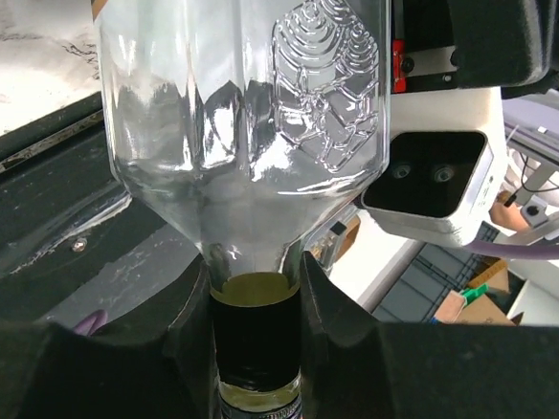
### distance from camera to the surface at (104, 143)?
247 mm

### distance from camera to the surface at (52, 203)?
240 mm

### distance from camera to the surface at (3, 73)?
176 mm

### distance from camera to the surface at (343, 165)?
97 mm

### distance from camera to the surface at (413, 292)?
2442 mm

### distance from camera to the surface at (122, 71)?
91 mm

